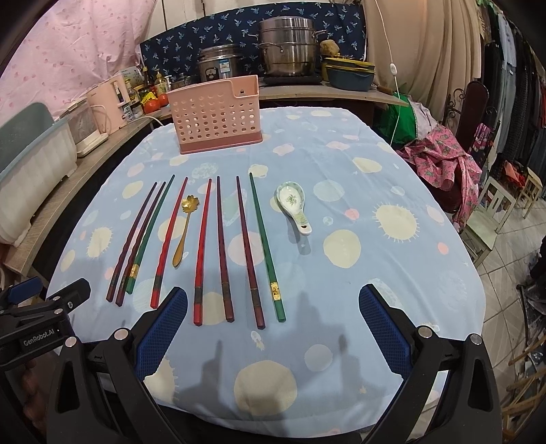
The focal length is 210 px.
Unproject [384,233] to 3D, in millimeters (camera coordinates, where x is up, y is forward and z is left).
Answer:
(-4, 237, -137)

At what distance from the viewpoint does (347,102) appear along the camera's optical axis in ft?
2.529

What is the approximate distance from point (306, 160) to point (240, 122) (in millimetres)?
163

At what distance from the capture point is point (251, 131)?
0.407 meters

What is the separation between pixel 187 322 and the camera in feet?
0.590

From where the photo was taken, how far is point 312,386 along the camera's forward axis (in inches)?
5.36

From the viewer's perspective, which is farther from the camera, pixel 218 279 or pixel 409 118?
pixel 409 118

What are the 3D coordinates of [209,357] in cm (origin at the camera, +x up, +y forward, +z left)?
(-11.4, 15.7, 5.7)

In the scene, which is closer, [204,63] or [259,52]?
[204,63]

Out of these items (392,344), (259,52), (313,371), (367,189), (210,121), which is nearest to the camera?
(392,344)

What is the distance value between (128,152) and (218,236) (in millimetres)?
583

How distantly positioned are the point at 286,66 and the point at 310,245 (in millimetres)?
936

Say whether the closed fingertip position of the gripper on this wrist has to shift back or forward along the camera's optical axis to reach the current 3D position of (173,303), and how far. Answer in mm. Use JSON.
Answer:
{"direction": "back", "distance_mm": 36}

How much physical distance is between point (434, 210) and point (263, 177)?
0.281 metres

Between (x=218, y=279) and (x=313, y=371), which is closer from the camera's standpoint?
(x=313, y=371)

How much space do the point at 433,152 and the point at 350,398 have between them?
1073mm

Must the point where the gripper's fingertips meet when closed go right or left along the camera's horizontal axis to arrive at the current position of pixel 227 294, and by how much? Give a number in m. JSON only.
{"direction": "left", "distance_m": 0.048}

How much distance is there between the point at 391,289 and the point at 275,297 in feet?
0.395

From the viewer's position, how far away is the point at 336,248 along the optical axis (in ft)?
0.752

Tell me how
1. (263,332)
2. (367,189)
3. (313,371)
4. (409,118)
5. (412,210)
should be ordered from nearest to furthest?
(313,371), (263,332), (412,210), (367,189), (409,118)

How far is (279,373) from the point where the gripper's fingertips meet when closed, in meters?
0.084

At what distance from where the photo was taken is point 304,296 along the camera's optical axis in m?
0.195

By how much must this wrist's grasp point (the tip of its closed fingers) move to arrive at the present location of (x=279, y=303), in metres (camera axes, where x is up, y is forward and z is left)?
(-0.032, 0.060, -0.004)

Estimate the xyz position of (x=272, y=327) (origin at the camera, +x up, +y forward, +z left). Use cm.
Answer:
(-8.8, 17.5, 0.1)

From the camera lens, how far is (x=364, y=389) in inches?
5.02

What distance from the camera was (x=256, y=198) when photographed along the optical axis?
0.294 m

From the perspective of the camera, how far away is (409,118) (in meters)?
0.768
